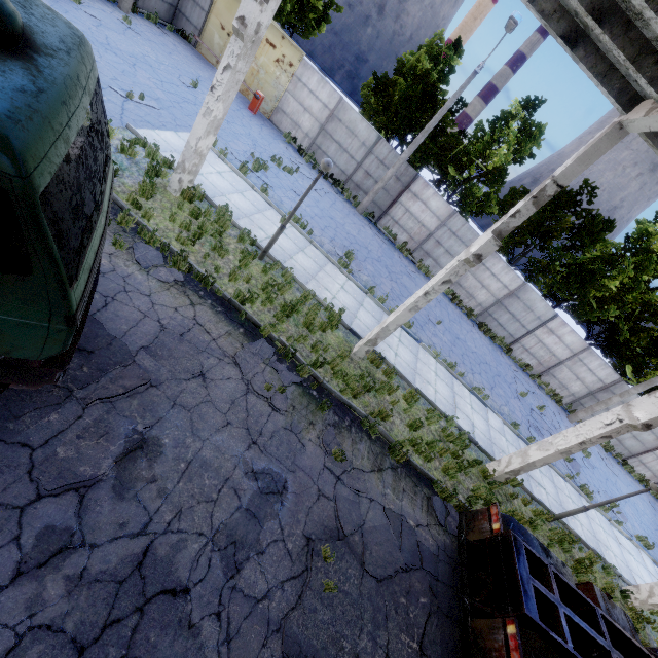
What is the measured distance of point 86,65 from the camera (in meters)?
3.41

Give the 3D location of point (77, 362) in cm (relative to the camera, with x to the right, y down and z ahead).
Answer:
(-379, 50, 496)

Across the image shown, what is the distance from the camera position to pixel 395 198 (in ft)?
65.6

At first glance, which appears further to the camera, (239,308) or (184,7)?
(184,7)

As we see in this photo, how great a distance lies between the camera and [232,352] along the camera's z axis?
7.06m

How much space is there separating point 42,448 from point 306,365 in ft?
16.5

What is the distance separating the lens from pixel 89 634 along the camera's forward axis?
346 cm

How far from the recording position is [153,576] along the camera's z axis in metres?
4.06

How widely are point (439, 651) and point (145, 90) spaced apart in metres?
17.9

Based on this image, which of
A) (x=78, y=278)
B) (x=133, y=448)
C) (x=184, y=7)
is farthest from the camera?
(x=184, y=7)

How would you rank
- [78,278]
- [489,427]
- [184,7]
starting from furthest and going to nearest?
[184,7] > [489,427] > [78,278]

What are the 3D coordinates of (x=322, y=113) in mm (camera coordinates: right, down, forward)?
(-389, -12531, 19141)

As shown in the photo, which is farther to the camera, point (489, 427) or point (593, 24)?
point (489, 427)

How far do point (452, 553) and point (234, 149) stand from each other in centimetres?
1581

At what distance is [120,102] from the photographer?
34.3ft

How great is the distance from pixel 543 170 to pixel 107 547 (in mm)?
96296

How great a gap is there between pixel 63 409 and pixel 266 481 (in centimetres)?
324

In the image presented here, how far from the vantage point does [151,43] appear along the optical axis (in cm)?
1544

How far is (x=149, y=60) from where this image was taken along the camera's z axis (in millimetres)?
14062

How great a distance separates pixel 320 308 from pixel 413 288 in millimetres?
9409

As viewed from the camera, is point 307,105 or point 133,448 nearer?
point 133,448

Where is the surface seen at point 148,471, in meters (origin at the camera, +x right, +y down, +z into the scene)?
(-2.58, 2.04, 4.71)

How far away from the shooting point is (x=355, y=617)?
5254 millimetres
